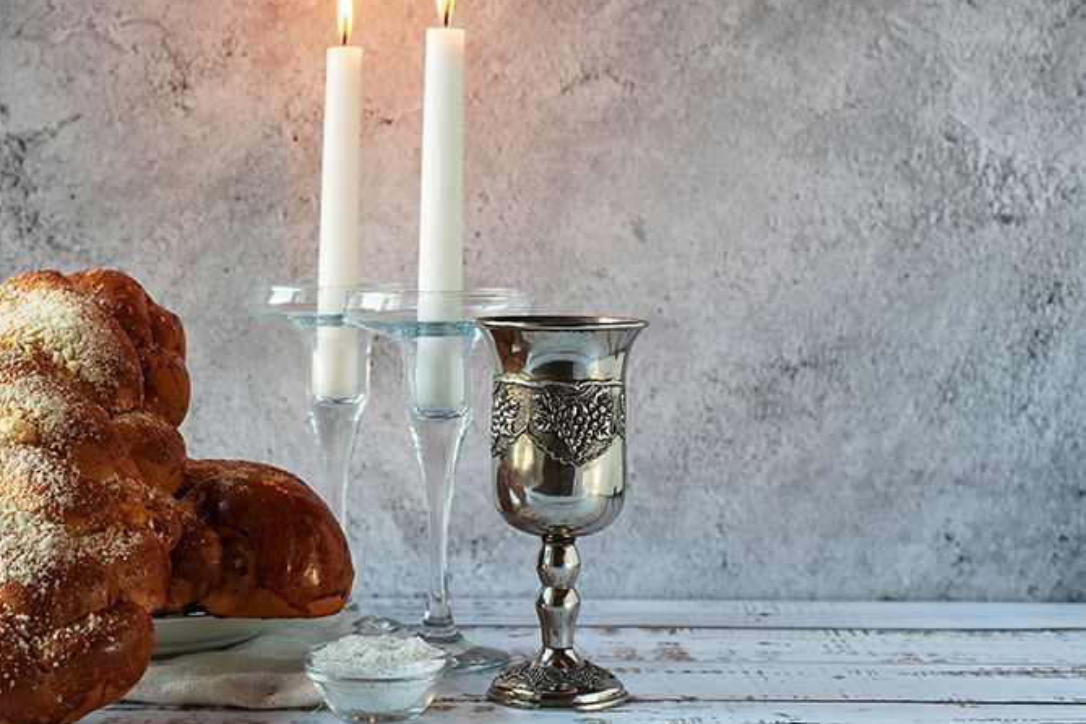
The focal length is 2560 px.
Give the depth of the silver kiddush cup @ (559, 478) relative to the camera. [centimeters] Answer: 100 cm
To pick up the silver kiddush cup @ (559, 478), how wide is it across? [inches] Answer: 2 in
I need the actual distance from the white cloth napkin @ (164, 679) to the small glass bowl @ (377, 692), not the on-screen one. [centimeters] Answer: 10 cm
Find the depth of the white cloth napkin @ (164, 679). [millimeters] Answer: 1030 mm
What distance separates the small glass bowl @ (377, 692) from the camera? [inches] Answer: 39 in
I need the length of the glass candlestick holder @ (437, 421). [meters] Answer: 0.15 m
